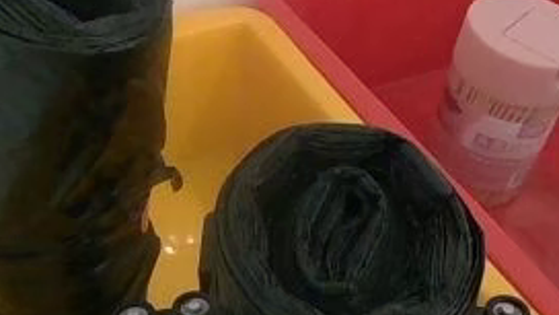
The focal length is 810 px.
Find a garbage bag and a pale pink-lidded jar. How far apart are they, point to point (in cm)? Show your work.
Garbage bag: pixel (52, 15), depth ≈ 15.6 cm
Pale pink-lidded jar: pixel (523, 46), depth ≈ 32.2 cm
Difference across the image ≈ 14.0 cm
Depth difference = 32.2 − 15.6 = 16.6 cm
Straight-line distance = √(difference across the image² + depth difference²) = √(14.0² + 16.6²) = 21.7 cm
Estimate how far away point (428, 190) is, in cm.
14.2
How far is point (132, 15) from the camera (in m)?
0.162
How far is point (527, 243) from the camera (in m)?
0.363
